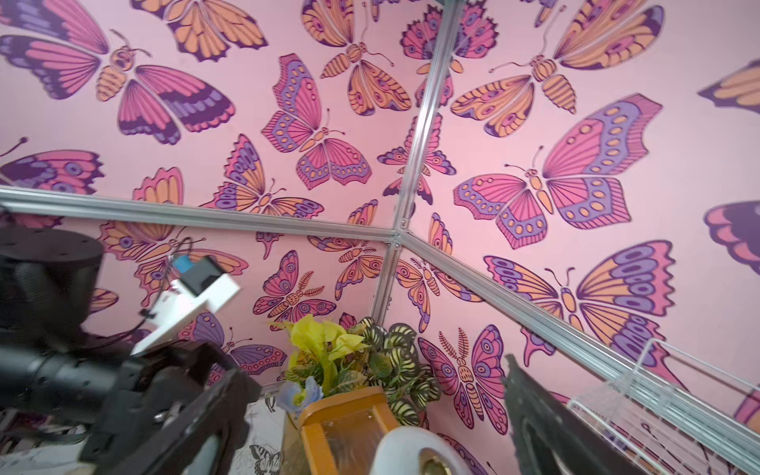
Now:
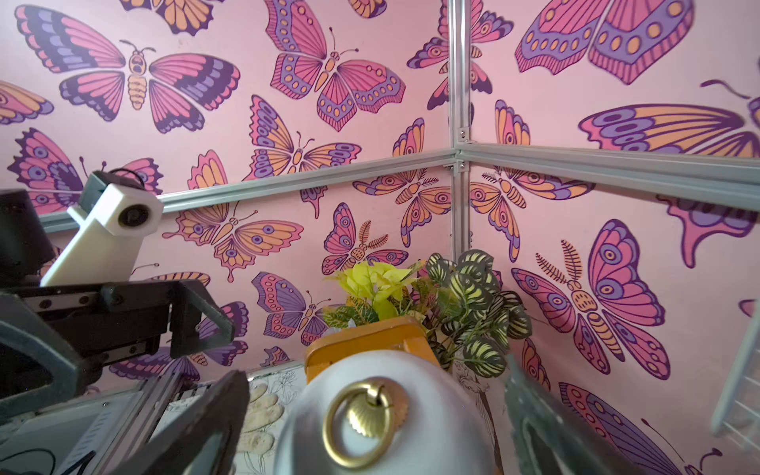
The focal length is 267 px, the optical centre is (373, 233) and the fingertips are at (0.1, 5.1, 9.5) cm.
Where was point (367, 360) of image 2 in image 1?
[415, 434]
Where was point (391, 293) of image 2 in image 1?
[344, 354]
